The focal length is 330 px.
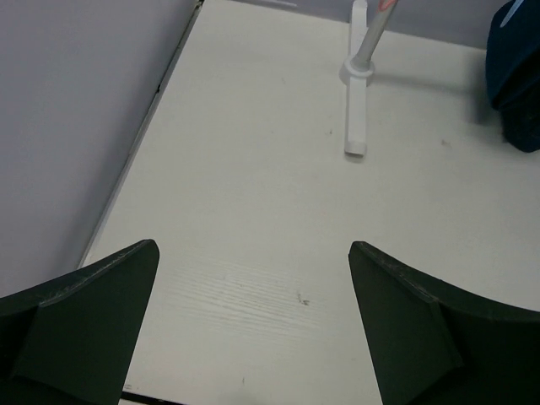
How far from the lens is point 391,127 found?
0.545 meters

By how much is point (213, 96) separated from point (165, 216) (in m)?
0.227

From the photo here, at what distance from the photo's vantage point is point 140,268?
0.419 feet

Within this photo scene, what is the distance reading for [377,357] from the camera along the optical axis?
114mm

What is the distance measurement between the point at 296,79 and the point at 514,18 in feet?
1.102

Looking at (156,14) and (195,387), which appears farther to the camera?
(156,14)

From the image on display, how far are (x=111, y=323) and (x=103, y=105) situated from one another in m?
0.421

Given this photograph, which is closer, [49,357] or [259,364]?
[49,357]

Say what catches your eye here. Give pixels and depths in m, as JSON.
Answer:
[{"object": "trousers", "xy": [515, 76], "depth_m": 0.474}]

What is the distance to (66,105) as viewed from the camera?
0.372 metres

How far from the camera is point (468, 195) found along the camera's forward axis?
49.7 centimetres

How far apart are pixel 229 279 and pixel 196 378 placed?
0.119 m

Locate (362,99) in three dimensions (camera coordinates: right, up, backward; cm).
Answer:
(15.8, 18.0, -54.4)

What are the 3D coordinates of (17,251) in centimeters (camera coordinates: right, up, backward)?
(-26.3, -4.6, -34.3)

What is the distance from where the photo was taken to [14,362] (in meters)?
0.065

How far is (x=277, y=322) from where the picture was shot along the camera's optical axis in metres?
0.405

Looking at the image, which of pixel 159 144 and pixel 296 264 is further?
pixel 159 144

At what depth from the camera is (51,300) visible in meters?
0.078
